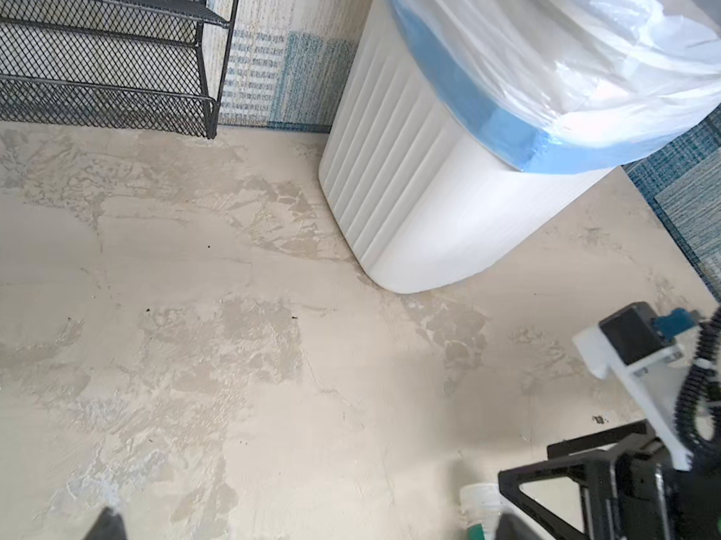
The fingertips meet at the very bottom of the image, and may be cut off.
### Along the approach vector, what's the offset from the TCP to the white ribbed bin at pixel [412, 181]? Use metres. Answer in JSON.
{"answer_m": 0.296}

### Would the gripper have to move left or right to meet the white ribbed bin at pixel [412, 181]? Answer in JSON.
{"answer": "right"}

